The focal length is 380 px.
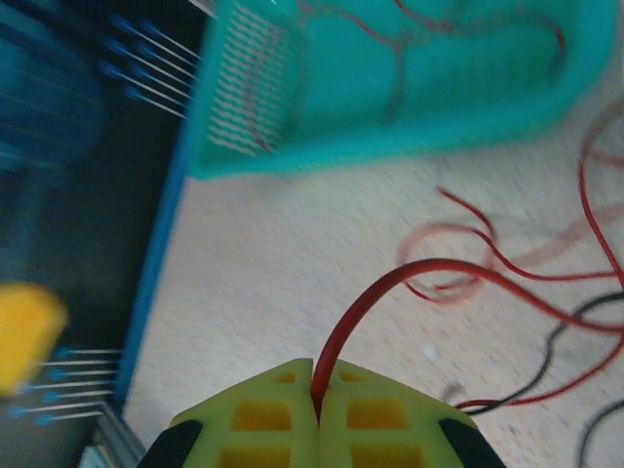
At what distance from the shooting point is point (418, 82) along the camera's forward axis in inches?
13.51

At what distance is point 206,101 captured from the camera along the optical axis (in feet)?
1.312

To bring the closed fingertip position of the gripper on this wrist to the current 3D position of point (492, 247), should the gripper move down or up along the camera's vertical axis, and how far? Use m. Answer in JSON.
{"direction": "up", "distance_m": 0.028}

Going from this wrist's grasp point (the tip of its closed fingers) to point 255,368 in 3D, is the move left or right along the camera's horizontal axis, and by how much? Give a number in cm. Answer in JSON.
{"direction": "left", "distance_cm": 6.4}

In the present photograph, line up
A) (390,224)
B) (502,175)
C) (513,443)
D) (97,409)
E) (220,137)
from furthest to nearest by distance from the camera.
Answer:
(97,409)
(220,137)
(390,224)
(502,175)
(513,443)

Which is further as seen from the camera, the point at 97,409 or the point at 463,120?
the point at 97,409

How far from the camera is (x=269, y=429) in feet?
0.236

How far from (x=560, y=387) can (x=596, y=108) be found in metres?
0.181

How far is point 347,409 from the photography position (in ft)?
0.227

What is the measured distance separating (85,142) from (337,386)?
632 mm

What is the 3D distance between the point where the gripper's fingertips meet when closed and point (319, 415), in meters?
0.028

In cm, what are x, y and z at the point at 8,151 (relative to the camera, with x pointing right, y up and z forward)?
(-41.3, 11.7, 51.1)

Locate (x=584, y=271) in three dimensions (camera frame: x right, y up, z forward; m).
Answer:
(0.169, -0.021, 0.236)

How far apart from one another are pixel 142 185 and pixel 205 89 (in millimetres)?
305

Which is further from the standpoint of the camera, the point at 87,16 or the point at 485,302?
the point at 87,16

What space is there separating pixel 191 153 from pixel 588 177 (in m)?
0.339

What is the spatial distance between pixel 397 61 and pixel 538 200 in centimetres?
19.1

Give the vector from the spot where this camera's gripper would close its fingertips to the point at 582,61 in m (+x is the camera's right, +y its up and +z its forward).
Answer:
(0.116, 0.111, 0.071)

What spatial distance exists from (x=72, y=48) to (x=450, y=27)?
519 millimetres

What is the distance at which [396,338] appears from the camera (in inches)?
12.31

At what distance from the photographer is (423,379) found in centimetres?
29.1

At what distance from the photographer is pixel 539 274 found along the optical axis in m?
0.252

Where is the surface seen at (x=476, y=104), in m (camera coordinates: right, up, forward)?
(0.129, 0.106, 0.301)

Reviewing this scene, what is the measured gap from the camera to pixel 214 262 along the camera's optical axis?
512 mm

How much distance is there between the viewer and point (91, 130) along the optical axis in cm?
57.5

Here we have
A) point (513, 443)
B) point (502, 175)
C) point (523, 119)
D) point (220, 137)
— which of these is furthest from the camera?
point (220, 137)
